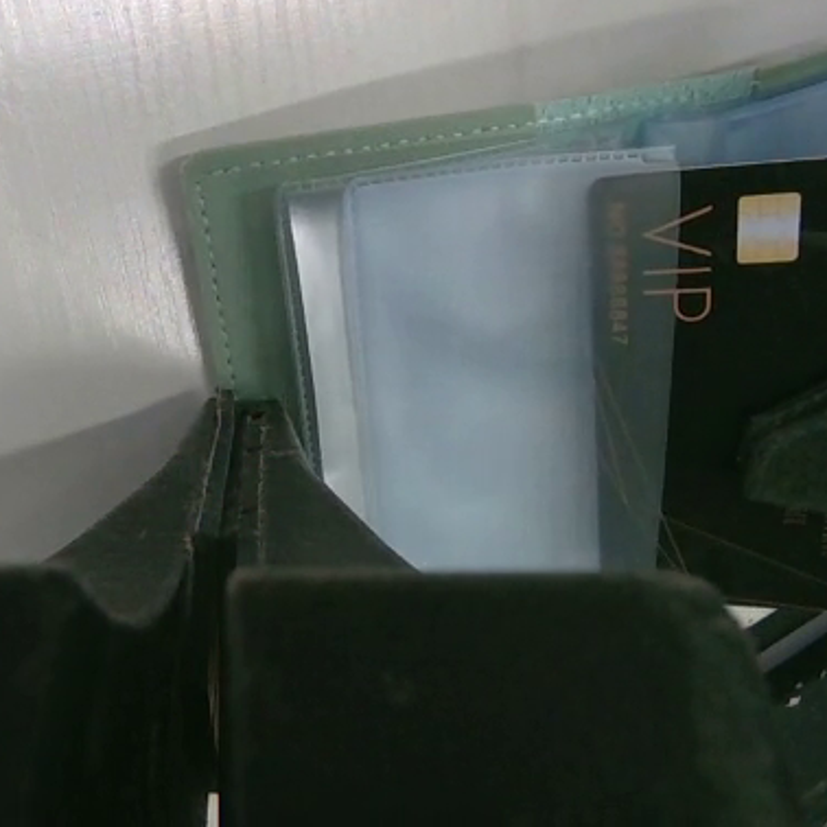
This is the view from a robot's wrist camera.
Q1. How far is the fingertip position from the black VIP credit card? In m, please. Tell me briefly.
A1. Something like 0.089 m.

